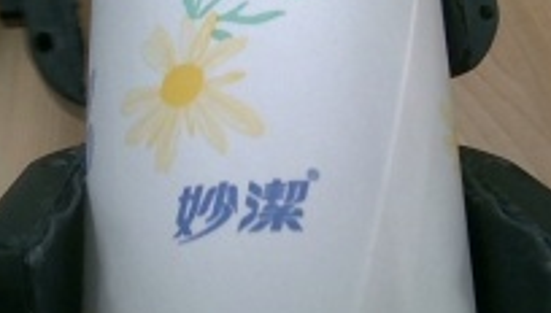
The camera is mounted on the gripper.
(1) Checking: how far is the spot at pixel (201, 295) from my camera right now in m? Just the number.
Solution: 0.067
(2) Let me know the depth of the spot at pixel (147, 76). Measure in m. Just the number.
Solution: 0.076
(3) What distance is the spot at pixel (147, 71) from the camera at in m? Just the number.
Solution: 0.076
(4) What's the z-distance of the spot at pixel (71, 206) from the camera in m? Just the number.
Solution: 0.075
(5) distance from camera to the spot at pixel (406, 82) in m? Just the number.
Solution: 0.077
